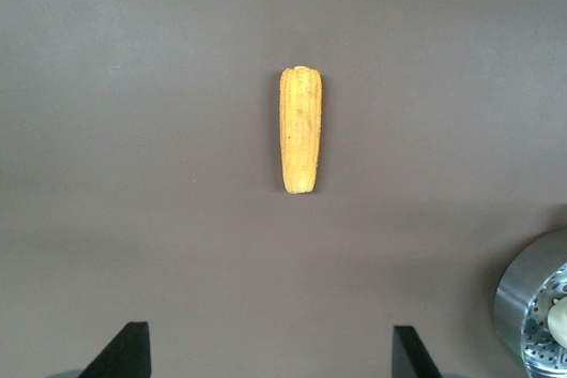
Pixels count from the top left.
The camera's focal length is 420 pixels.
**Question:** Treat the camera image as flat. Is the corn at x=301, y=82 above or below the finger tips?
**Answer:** In the camera image, the corn at x=301, y=82 is above the finger tips.

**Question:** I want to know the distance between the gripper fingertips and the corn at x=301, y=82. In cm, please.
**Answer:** The gap is 37 centimeters.

